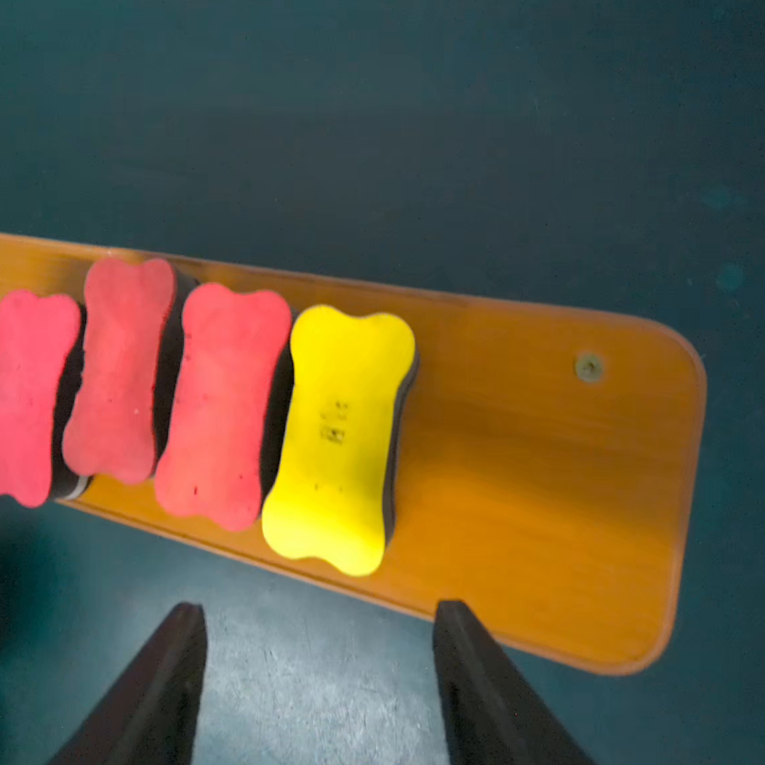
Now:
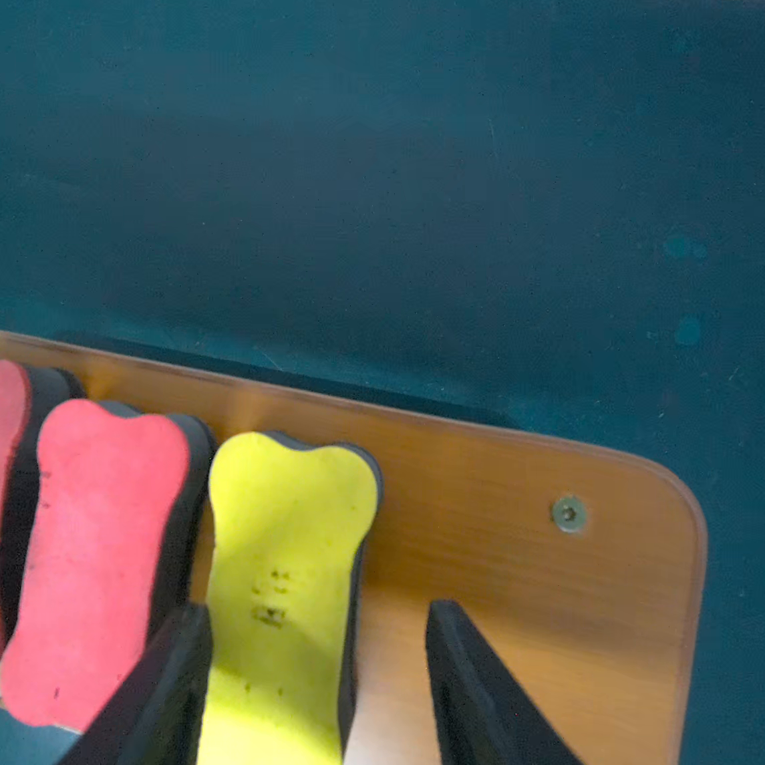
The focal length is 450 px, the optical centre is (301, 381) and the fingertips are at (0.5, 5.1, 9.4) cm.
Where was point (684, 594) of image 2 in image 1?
[687, 428]
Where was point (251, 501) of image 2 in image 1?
[321, 353]
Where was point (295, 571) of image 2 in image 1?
[353, 402]
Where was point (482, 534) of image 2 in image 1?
[515, 386]
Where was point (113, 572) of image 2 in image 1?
[236, 402]
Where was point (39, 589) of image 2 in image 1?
[183, 417]
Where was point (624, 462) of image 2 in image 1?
[636, 324]
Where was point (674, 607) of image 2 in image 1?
[678, 438]
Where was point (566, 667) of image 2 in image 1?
[584, 487]
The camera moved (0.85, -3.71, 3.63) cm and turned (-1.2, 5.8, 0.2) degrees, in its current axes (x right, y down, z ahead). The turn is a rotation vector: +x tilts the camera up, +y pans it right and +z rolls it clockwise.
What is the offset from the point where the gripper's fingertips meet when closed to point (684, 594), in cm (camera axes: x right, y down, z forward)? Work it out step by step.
Match in image 1: (687, 428)
Lens distortion: small
Corrected for the turn = (687, 428) rotated by (1.2, -5.8, -0.2) degrees = (614, 414)
Shift in y = 414 - 594 = -180 px
Pixels from centre = 414 - 381 = 33 px
Depth = (focal length · move down - pixels from centre · move ahead) / shift = (450 · (-3.71) - 33 · 3.63) / (-180) = (-1669.5 - 119.79) / (-180) = -1789.29 / (-180) = 9.9 cm
Right of the camera ≈ 8.5 cm
Down from the camera ≈ 4.4 cm
Offset = (right, down, depth) - fingertips = (8.5, 4.4, 9.9) - (0.5, 5.1, 9.4) = (8.0, -0.7, 0.5) cm
Between the fingers? no
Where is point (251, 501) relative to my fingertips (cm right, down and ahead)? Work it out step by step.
Match in image 1: (321, 353)
Lens distortion: small
Corrected for the turn = (321, 353) rotated by (1.2, -5.8, -0.2) degrees = (275, 344)
Shift in y = 344 - 501 = -157 px
Pixels from centre = 344 - 381 = -37 px
Depth = (focal length · move down - pixels from centre · move ahead) / shift = (450 · (-3.71) - (-37) · 3.63) / (-157) = (-1669.5 - (-134.31)) / (-157) = -1535.19 / (-157) = 9.8 cm
Right of the camera ≈ -1.1 cm
Down from the camera ≈ 2.4 cm
Offset = (right, down, depth) - fingertips = (-1.1, 2.4, 9.8) - (0.5, 5.1, 9.4) = (-1.6, -2.7, 0.4) cm
Between the fingers? no
